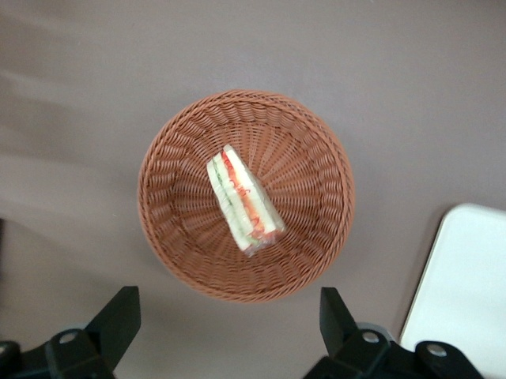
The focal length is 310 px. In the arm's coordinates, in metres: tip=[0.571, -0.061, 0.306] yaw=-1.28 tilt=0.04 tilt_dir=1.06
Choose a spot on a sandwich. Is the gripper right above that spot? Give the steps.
Sandwich: at (243, 201)
Spot straight below the gripper: (248, 216)
Offset right in the picture ≈ -0.005 m
Offset up in the picture ≈ 0.014 m
Picture right, in the arm's axes = (cos(yaw), sin(yaw)) = (cos(-1.28), sin(-1.28)) = (0.287, -0.958)
Picture up, in the arm's axes = (-sin(yaw), cos(yaw)) = (0.958, 0.287)
Move = offset right · picture right + offset up · picture up = -0.005 · (0.287, -0.958) + 0.014 · (0.958, 0.287) = (0.012, 0.009) m
New position = tip + move = (0.571, -0.061) + (0.012, 0.009) = (0.583, -0.052) m
Length of the move = √(0.012² + 0.009²) = 0.015 m
Lined up (within 0.02 m)? 0.015 < 0.02, so yes
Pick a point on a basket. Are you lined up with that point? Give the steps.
Basket: at (316, 166)
Spot straight below the gripper: (248, 216)
Offset right in the picture ≈ 0.096 m
Offset up in the picture ≈ 0.052 m
Picture right, in the arm's axes = (cos(yaw), sin(yaw)) = (cos(-1.28), sin(-1.28)) = (0.287, -0.958)
Picture up, in the arm's axes = (-sin(yaw), cos(yaw)) = (0.958, 0.287)
Move = offset right · picture right + offset up · picture up = 0.096 · (0.287, -0.958) + 0.052 · (0.958, 0.287) = (0.077, -0.077) m
New position = tip + move = (0.571, -0.061) + (0.077, -0.077) = (0.648, -0.138) m
Length of the move = √(0.077² + (-0.077)²) = 0.109 m
Lined up (within 0.02 m)? 0.109 ≥ 0.02, so no
